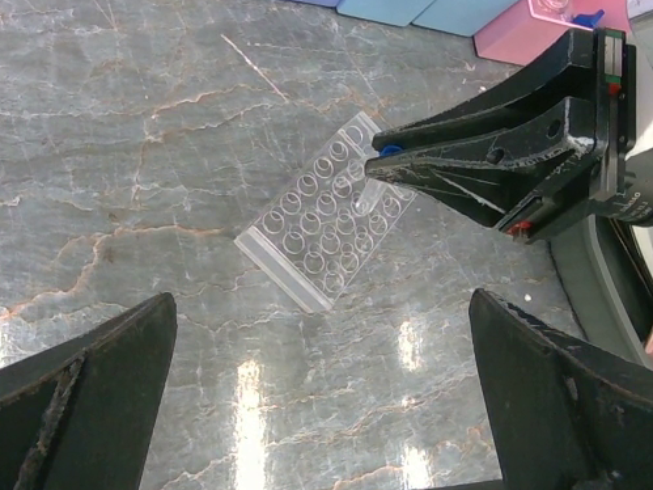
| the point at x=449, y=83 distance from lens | 47.5 cm |
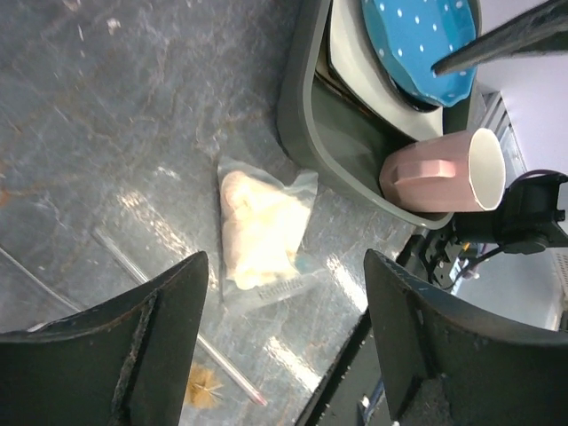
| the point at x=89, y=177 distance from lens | 22.4 cm |
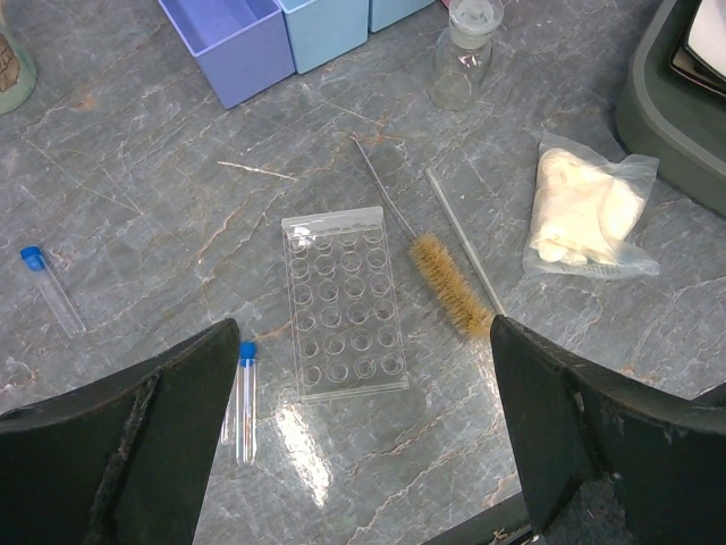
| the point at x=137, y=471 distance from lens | 8.5 cm |
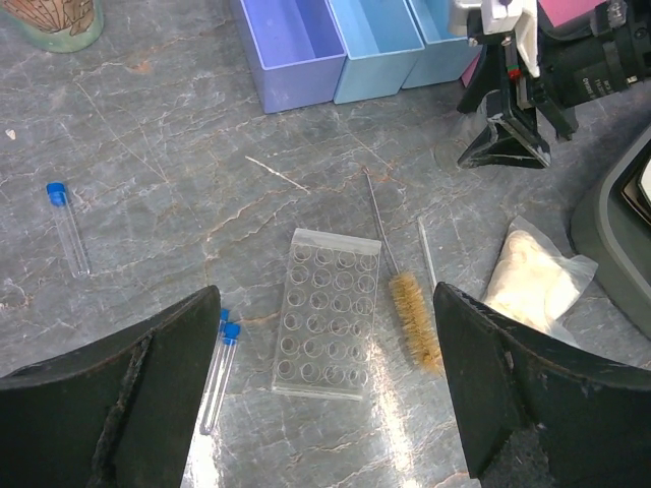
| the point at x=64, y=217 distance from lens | 33.2 cm |
